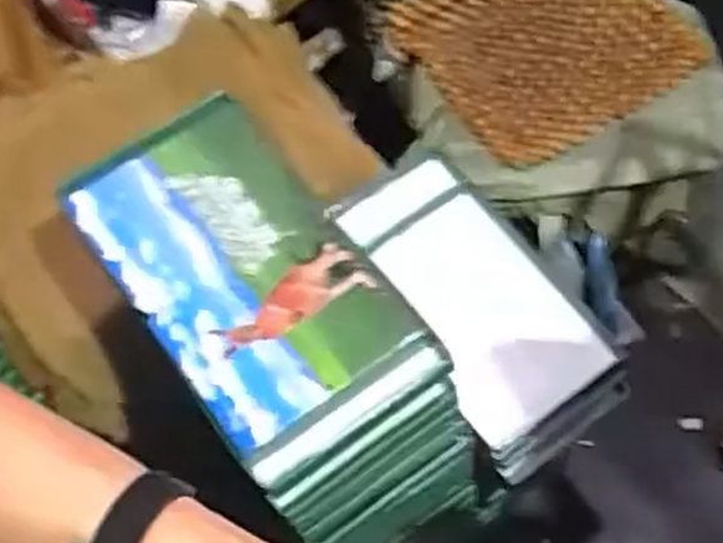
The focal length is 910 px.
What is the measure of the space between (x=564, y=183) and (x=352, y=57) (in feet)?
1.541

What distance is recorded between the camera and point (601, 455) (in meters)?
1.620

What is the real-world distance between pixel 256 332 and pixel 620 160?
0.758 metres

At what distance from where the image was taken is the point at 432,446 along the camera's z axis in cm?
95.0

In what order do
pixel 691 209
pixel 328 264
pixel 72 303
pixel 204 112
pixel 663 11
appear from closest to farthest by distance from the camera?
pixel 328 264 → pixel 204 112 → pixel 72 303 → pixel 663 11 → pixel 691 209

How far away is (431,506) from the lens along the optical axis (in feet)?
3.507

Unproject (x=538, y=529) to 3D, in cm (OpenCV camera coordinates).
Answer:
(30.3, 44.4, 151.0)

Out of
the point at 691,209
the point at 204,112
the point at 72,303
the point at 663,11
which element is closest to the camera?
the point at 204,112

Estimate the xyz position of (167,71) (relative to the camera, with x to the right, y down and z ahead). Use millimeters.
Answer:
(-262, -274, 1389)

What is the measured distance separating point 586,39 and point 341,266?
2.824 ft

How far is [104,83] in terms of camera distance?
141.5 cm

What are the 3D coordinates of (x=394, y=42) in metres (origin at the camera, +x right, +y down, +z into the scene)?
(0.063, -0.375, 1.587)

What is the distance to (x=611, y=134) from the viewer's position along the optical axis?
1.439 metres

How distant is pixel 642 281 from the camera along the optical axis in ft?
6.033

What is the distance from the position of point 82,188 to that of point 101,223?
0.145 feet

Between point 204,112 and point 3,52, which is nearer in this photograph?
point 204,112

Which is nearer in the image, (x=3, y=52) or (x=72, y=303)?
(x=72, y=303)

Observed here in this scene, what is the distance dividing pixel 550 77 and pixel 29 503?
1278mm

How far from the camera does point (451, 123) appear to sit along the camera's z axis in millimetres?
1473

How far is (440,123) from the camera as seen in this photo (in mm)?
1473

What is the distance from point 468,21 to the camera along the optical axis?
1591mm

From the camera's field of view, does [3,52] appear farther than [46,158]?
Yes

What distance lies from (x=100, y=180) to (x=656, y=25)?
1.011 meters
